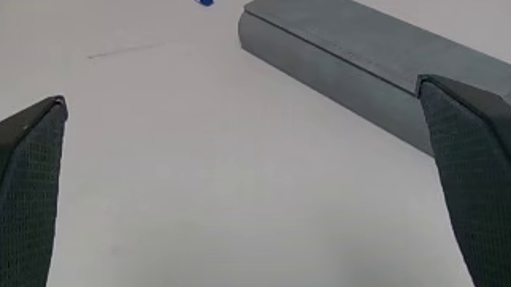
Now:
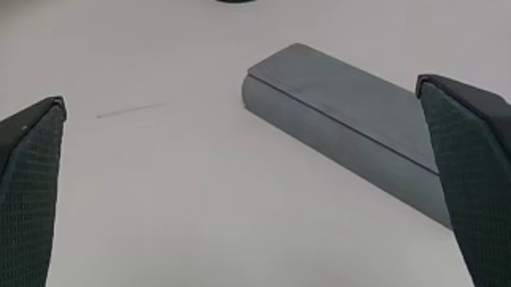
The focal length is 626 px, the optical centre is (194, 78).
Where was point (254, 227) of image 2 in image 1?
[242, 164]
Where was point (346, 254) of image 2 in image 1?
[338, 192]
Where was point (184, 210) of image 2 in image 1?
[171, 147]
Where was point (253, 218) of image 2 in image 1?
[242, 155]
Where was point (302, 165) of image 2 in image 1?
[298, 104]
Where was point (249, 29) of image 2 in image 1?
out of view
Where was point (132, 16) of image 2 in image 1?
out of view
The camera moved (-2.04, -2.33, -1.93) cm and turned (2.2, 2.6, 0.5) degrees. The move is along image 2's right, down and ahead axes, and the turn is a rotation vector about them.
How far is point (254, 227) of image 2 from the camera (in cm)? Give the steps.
In image 1: (242, 164)
Lens distortion: small
Without the rotation = (242, 164) rotated by (-2.2, -2.6, -0.5) degrees = (215, 188)
Shift in x = 215 - 254 = -39 px
Pixels from centre = 215 - 194 = 21 px
Depth = (focal length · move right - pixels from centre · move ahead) / shift = (626 · (-2.04) - 21 · (-1.93)) / (-39) = (-1277.04 - (-40.53)) / (-39) = -1236.51 / (-39) = 31.7 cm
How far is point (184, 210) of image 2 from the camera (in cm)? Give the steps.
In image 1: (171, 147)
Lens distortion: small
Without the rotation = (171, 147) rotated by (-2.2, -2.6, -0.5) degrees = (143, 172)
Shift in x = 143 - 184 = -41 px
Pixels from centre = 143 - 194 = -51 px
Depth = (focal length · move right - pixels from centre · move ahead) / shift = (626 · (-2.04) - (-51) · (-1.93)) / (-41) = (-1277.04 - 98.43) / (-41) = -1375.47 / (-41) = 33.5 cm
